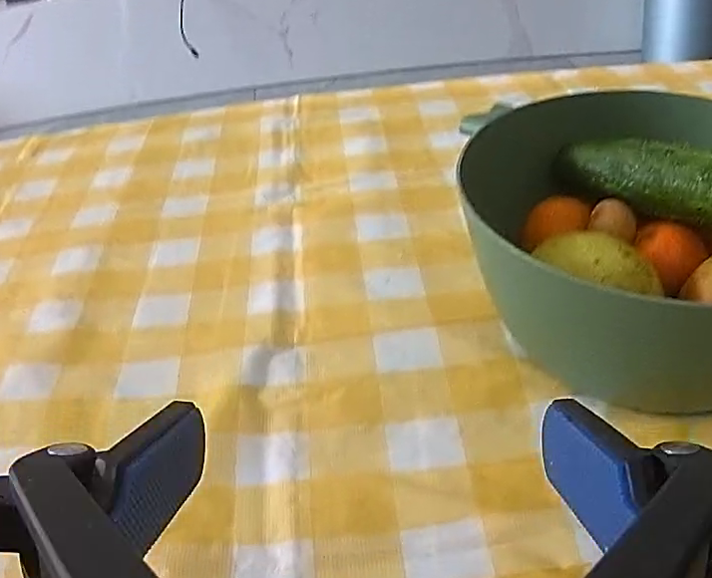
I need to know which is nearer the camera, the spot at (84, 106) or the spot at (654, 556).
=> The spot at (654, 556).
Estimate the distance between the camera and the spot at (549, 230). A rough figure will do.
=> 35cm.
Does the camera see the spot at (60, 175) from a shorter distance than the spot at (6, 25)?
=> Yes.
Depth of the spot at (566, 16) minus depth of the spot at (219, 222)? A rough figure will do.
=> 128cm.
what's the real distance the spot at (566, 16) to the spot at (654, 556)
A rough figure will do.
=> 188cm.
